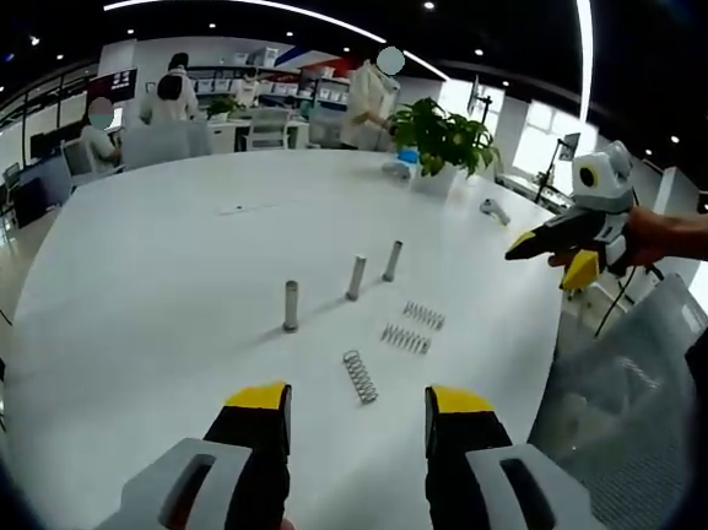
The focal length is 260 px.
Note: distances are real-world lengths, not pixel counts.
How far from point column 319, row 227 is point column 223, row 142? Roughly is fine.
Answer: 2.7m
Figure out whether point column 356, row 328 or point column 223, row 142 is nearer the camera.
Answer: point column 356, row 328
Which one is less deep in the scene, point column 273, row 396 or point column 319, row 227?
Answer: point column 273, row 396
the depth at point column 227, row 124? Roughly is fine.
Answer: 2.4m
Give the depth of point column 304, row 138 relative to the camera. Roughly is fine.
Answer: 2.9m
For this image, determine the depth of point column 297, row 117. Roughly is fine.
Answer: 3.3m
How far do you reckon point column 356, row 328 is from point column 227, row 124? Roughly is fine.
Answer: 3.0m
